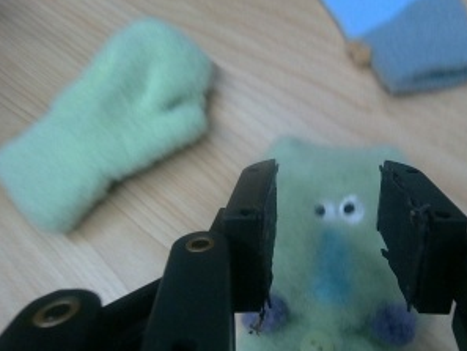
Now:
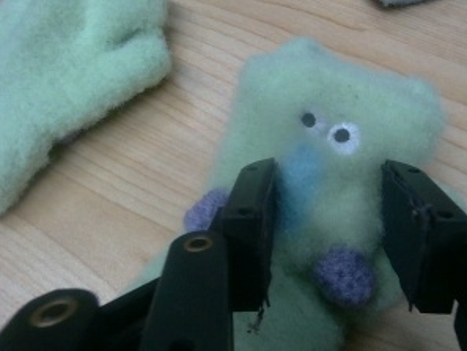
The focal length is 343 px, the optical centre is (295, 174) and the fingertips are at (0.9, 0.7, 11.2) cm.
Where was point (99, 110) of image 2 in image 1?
[146, 161]
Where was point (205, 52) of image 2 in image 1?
[236, 114]
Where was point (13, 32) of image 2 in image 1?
[95, 93]
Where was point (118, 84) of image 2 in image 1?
[163, 141]
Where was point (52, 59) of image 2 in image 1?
[120, 117]
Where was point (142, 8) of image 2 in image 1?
[190, 81]
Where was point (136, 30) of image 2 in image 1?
[183, 98]
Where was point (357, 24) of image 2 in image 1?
[367, 104]
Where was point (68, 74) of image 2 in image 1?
[129, 131]
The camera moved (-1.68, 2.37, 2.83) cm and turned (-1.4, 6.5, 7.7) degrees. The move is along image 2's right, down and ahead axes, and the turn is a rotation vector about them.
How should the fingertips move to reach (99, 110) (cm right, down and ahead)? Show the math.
Match in image 1: (146, 161)
Lens distortion: small
Without the rotation = (146, 161) rotated by (1.4, -6.5, -7.7) degrees = (96, 176)
Disparity in y = 176 - 110 = 66 px
Pixels from centre = 176 - 174 = 2 px
Depth = (focal length * move down - pixels from centre * move ahead) / disparity = (343 * 2.37 - 2 * 2.83) / 66 = (812.91 - 5.66) / 66 = 807.25 / 66 = 12.2 cm
Right of the camera = (x - centre x) * depth / focal length = (99 - 295) * 12.2 / 343 = -7.0 cm
Down from the camera = (y - centre y) * depth / focal length = (110 - 174) * 12.2 / 343 = -2.3 cm
Offset = (right, down, depth) - fingertips = (-7.0, -2.3, 12.2) - (0.9, 0.7, 11.2) = (-7.9, -3.0, 1.0) cm
Between the fingers? no
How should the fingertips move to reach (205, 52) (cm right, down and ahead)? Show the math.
Match in image 1: (236, 114)
Lens distortion: small
Without the rotation = (236, 114) rotated by (1.4, -6.5, -7.7) degrees = (186, 115)
Disparity in y = 115 - 52 = 63 px
Pixels from centre = 115 - 174 = -59 px
Depth = (focal length * move down - pixels from centre * move ahead) / disparity = (343 * 2.37 - (-59) * 2.83) / 63 = (812.91 - (-166.97)) / 63 = 979.88 / 63 = 15.6 cm
Right of the camera = (x - centre x) * depth / focal length = (205 - 295) * 15.6 / 343 = -4.1 cm
Down from the camera = (y - centre y) * depth / focal length = (52 - 174) * 15.6 / 343 = -5.5 cm
Offset = (right, down, depth) - fingertips = (-4.1, -5.5, 15.6) - (0.9, 0.7, 11.2) = (-5.0, -6.2, 4.4) cm
Between the fingers? no
